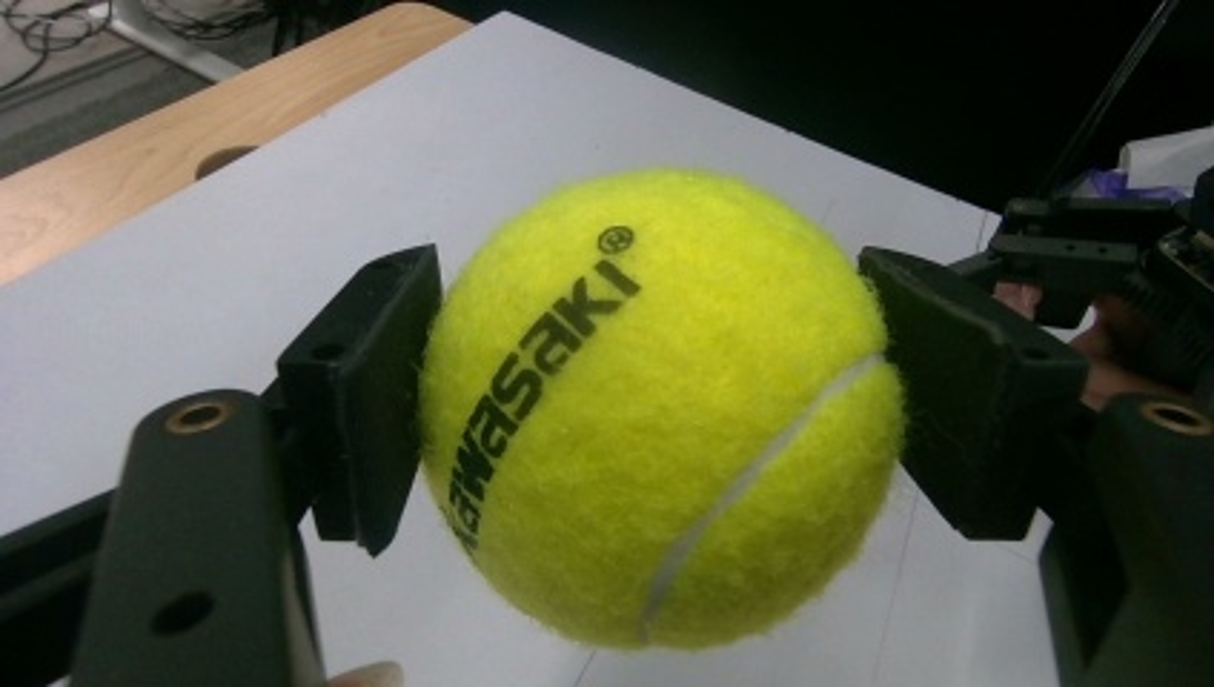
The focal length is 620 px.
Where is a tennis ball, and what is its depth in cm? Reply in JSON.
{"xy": [662, 393], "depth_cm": 7.1}
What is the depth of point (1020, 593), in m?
0.255
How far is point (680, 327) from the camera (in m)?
0.072
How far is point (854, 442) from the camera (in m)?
0.075
